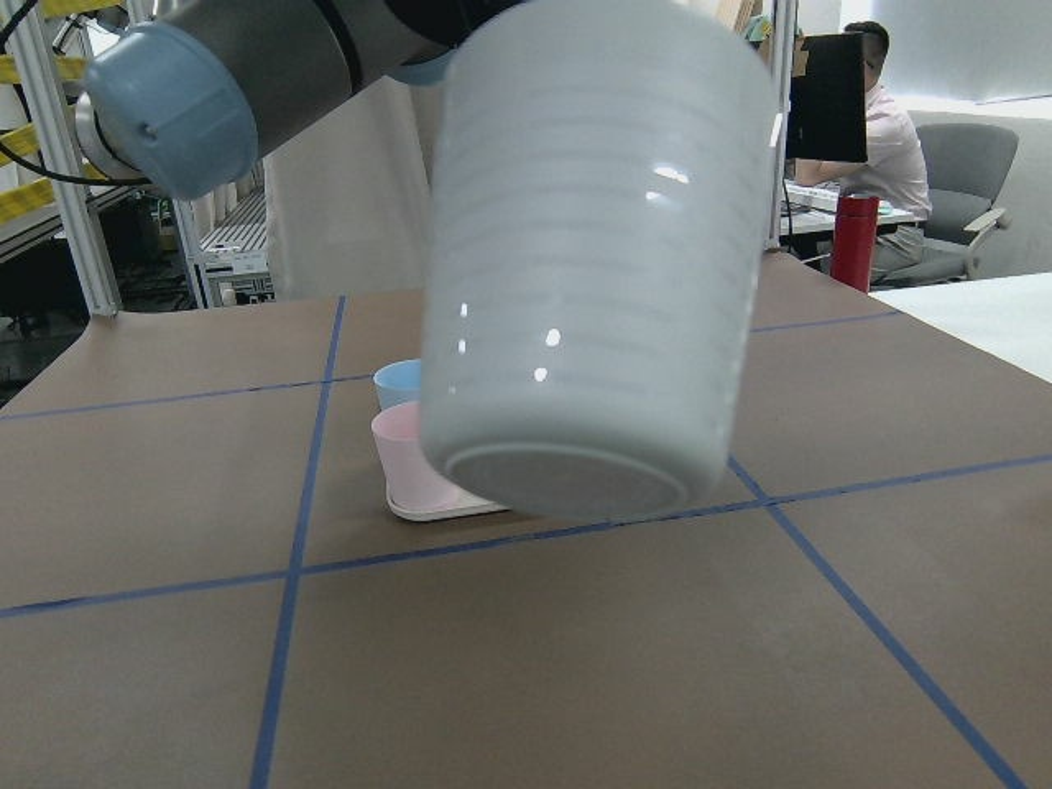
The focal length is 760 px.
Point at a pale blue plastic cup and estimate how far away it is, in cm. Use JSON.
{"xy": [396, 382], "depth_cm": 76.5}
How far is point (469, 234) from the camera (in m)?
0.158
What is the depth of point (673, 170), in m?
0.151
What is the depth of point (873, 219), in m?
1.236
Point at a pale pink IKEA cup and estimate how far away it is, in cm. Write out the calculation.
Position in the image: (418, 489)
Edge pixels: (384, 409), (432, 508)
Size in pixels = √((432 - 384)² + (508 - 409)²) = 110 px
Physical size ≈ 9.7 cm
Depth = focal length × physical size / size in pixels = 760 × 9.7 / 110 = 67.0 cm
